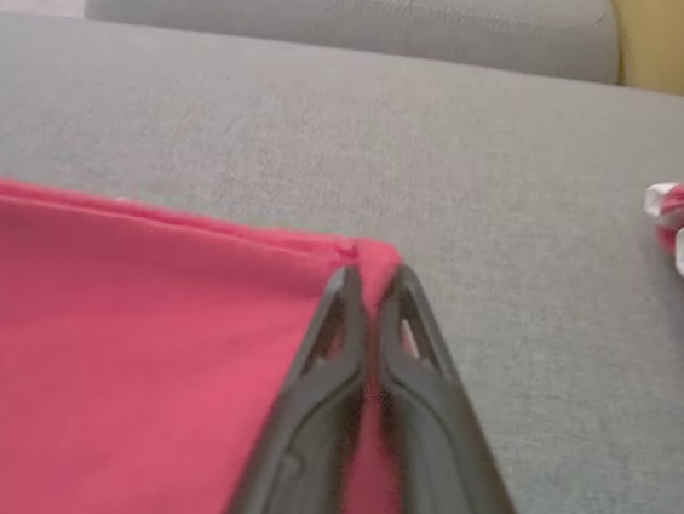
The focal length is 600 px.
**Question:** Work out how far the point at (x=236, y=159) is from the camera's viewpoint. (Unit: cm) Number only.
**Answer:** 30.3

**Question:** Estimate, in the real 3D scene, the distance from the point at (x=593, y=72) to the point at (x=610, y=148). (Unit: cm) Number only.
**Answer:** 28.2

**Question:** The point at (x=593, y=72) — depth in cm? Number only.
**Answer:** 58.1

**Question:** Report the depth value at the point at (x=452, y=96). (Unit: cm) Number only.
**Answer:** 37.5

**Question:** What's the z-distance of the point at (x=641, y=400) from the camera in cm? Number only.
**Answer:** 22.7

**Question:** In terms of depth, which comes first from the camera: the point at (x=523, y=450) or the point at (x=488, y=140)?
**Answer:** point at (x=523, y=450)

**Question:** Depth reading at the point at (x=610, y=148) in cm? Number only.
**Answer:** 34.4

